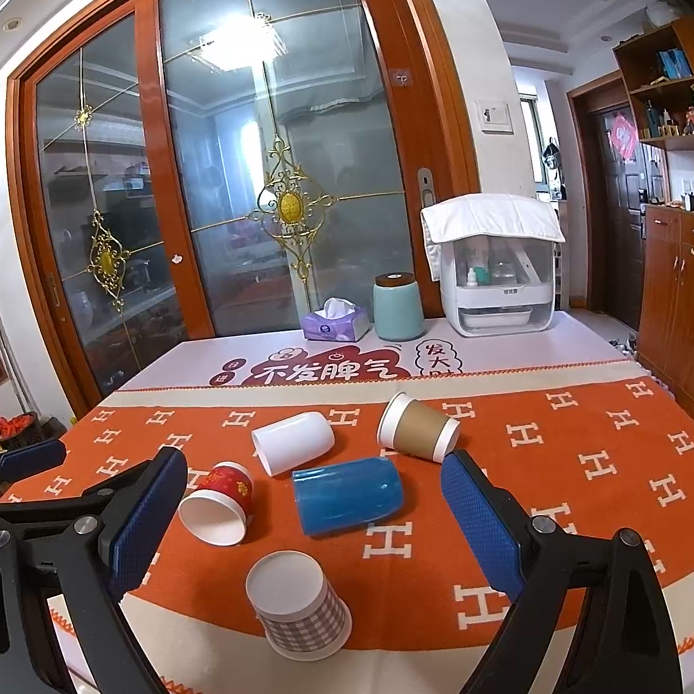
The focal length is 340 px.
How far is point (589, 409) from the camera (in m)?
0.391
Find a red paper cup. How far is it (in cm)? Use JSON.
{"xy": [216, 509], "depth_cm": 32.0}
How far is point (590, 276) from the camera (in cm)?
247.1
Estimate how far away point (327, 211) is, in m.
0.841
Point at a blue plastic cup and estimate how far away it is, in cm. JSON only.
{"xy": [341, 497], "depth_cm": 30.7}
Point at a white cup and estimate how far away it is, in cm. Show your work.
Position in the image: (288, 443)
Opposite edges: (258, 455), (331, 427)
Size in pixels = √((331 − 258)² + (455 − 427)²) = 78 px
Real size ≈ 9.7 cm
Distance = focal length × real size / size in pixels = 340 × 9.7 / 78 = 42.3 cm
